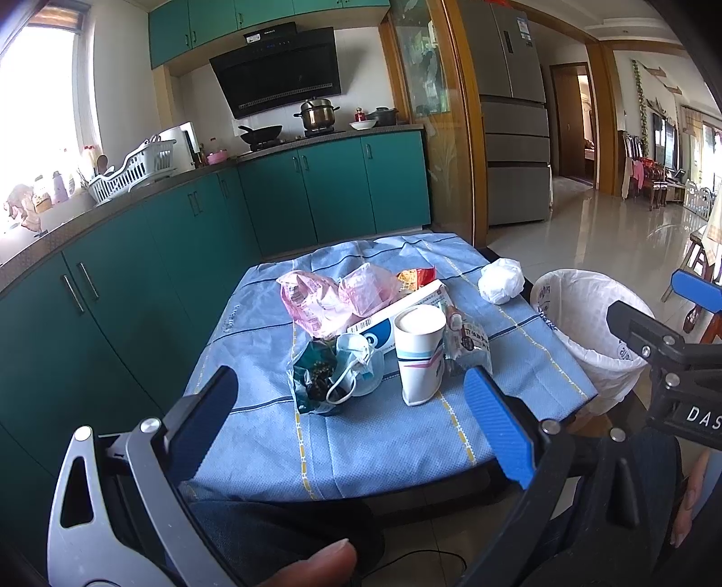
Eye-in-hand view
Operator: Relative to the camera, is point [307, 102] nearer than point [495, 347]? Answer yes or no.
Robot: No.
Operator: Relative to the camera, is point [328, 386] nearer than point [256, 123]? Answer yes or no.
Robot: Yes.
Operator: Relative to the camera, is point [465, 88] nearer than point [283, 119]? Answer yes or no.
Robot: Yes.
Operator: What's the distance to point [362, 313] from the camera position?
Robot: 14.0 inches.
